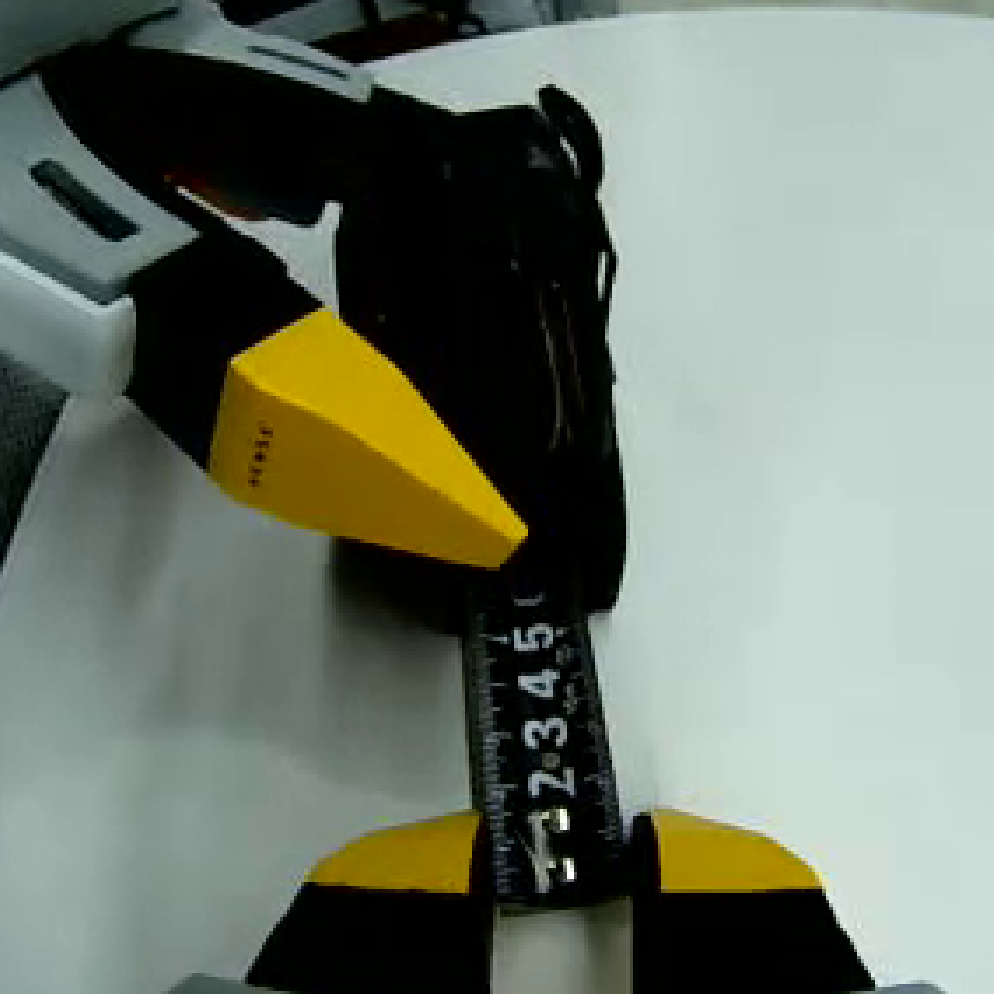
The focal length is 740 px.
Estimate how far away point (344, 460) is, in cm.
10.9
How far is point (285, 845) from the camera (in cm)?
12.6
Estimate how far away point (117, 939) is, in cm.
11.1
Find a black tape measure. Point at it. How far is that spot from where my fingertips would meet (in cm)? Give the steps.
Where the fingertips would meet: at (583, 787), depth ≈ 12.5 cm
Black tape measure: at (544, 782), depth ≈ 10.9 cm
Forward = object depth − fingertip depth = 10.9 − 12.5 = -1.6 cm
Right of the fingertips ≈ -0.7 cm
Down from the fingertips ≈ -0.9 cm
Straight-line distance = √(forward² + right² + down²) = √((-1.6)² + (-0.7)² + (-0.9)²) = 2.0 cm
